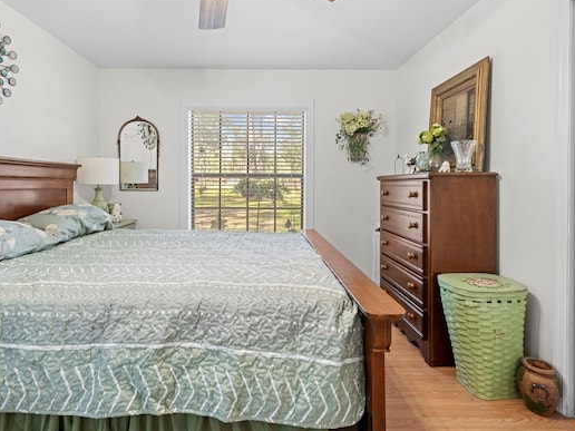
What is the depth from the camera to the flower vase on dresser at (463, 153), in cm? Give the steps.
Opposite edges: (464, 139), (464, 171)
Physical span across the view ≈ 21.7 cm
Span in pixels = 171 - 139 = 32 px
Focal length ≈ 330 px
Distance from the camera = focal length * physical span / span in pixels = 330 * 21.7 / 32 = 223.8 cm
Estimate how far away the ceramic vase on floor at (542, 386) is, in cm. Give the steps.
Opposite edges: (539, 358), (539, 415)
Physical span across the view ≈ 28.2 cm
Span in pixels = 415 - 358 = 57 px
Distance from the camera = focal length * physical span / span in pixels = 330 * 28.2 / 57 = 163.3 cm
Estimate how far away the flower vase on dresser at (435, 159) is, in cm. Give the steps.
Opposite edges: (435, 149), (436, 171)
Physical span across the view ≈ 16.8 cm
Span in pixels = sqrt((436 - 435)^2 + (171 - 149)^2) = 22 px
Distance from the camera = focal length * physical span / span in pixels = 330 * 16.8 / 22 = 252.0 cm
